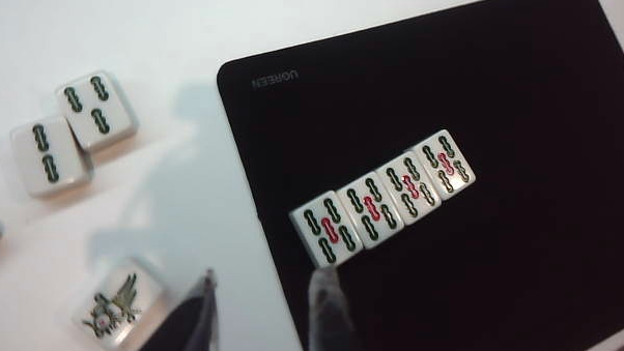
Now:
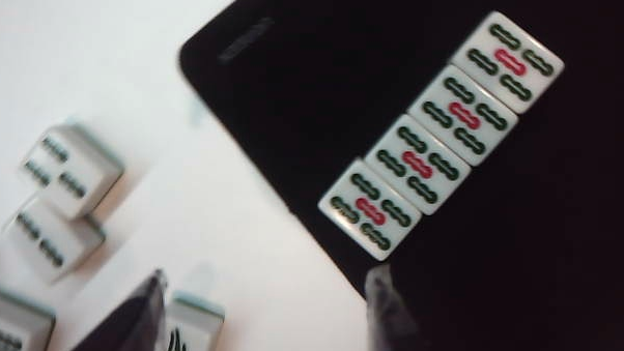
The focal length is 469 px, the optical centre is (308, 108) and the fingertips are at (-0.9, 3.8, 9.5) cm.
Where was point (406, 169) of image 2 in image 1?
[364, 209]
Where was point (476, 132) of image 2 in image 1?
[415, 200]
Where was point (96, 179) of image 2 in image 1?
[124, 125]
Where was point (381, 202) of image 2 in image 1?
[340, 226]
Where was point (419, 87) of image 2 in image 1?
[387, 157]
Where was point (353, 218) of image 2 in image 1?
[316, 231]
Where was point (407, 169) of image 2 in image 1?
[364, 209]
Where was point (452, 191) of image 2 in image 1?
[389, 236]
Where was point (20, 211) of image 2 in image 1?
[39, 122]
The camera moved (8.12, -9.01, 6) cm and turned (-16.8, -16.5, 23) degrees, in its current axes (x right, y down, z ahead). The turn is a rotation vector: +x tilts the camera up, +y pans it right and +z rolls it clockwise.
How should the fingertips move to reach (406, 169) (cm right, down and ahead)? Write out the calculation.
Match in image 1: (364, 209)
Lens distortion: small
With the camera's turn undone = (364, 209) rotated by (16.8, 16.5, -23) degrees = (516, 15)
Parallax in y = 15 - 169 = -154 px
Pixels from centre = 15 - 108 = -93 px
Depth = (focal length * move down - pixels from centre * move ahead) / parallax = (469 * (-9.01) - (-93) * 6) / (-154) = (-4225.69 - (-558)) / (-154) = -3667.69 / (-154) = 23.8 cm
Right of the camera = (x - centre x) * depth / focal length = (406 - 308) * 23.8 / 469 = 5.0 cm
Down from the camera = (y - centre y) * depth / focal length = (169 - 108) * 23.8 / 469 = 3.1 cm
From the fingertips = (right, down, depth) - fingertips = (5.0, 3.1, 23.8) - (-0.9, 3.8, 9.5) = (5.9, -0.7, 14.3) cm
Between the fingers? no
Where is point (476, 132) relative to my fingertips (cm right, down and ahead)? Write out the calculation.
Match in image 1: (415, 200)
Lens distortion: small
With the camera's turn undone = (415, 200) rotated by (16.8, 16.5, -23) degrees = (572, -18)
Parallax in y = -18 - 132 = -150 px
Pixels from centre = -18 - 108 = -126 px
Depth = (focal length * move down - pixels from centre * move ahead) / parallax = (469 * (-9.01) - (-126) * 6) / (-150) = (-4225.69 - (-756)) / (-150) = -3469.69 / (-150) = 23.1 cm
Right of the camera = (x - centre x) * depth / focal length = (476 - 308) * 23.1 / 469 = 8.3 cm
Down from the camera = (y - centre y) * depth / focal length = (132 - 108) * 23.1 / 469 = 1.2 cm
From the fingertips = (right, down, depth) - fingertips = (8.3, 1.2, 23.1) - (-0.9, 3.8, 9.5) = (9.2, -2.6, 13.6) cm
Between the fingers? no
